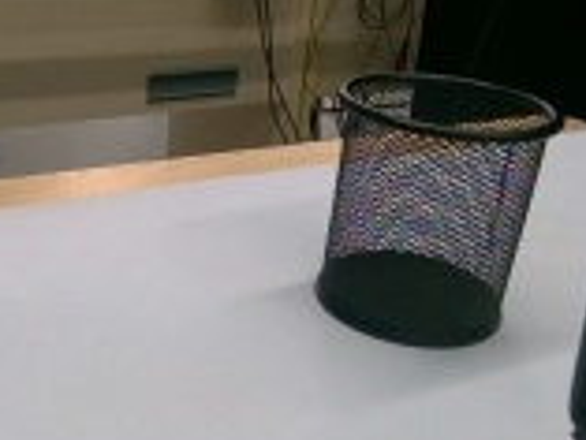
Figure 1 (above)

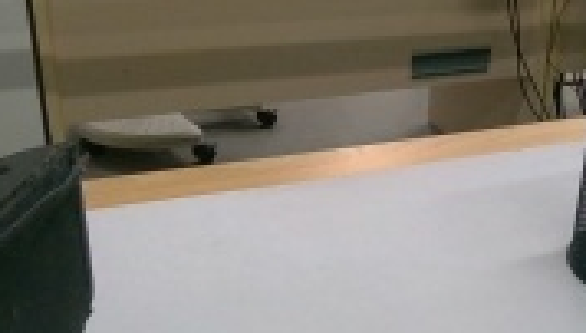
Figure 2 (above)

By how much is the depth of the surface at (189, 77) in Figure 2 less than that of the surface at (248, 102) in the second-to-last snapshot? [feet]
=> 0.9 feet
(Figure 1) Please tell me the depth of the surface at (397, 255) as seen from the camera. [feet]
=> about 1.2 feet
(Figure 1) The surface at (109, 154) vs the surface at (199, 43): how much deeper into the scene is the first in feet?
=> about 2.1 feet
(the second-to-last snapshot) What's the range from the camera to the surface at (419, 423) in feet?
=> about 1.0 feet
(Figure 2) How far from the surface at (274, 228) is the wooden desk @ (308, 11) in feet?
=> about 3.8 feet
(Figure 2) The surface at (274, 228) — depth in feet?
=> about 1.4 feet
